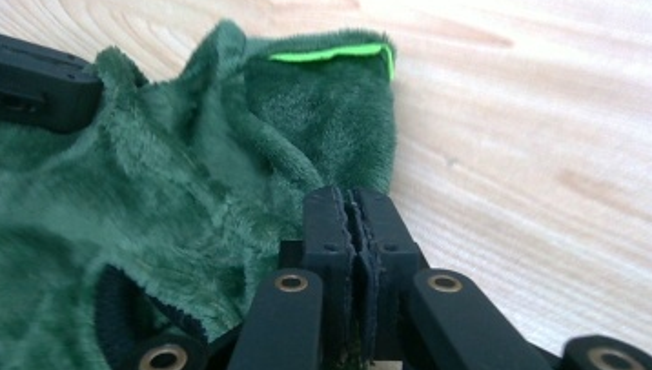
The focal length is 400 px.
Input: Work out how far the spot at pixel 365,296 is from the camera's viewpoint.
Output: Approx. 8.0 centimetres.
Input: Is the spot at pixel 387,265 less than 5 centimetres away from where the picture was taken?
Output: No.
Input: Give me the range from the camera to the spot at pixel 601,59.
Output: Approx. 15.7 centimetres.
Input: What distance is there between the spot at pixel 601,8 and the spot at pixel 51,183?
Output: Approx. 21.7 centimetres.
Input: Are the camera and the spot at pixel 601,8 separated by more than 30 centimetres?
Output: No.
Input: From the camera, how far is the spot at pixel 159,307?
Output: Approx. 9.1 centimetres.
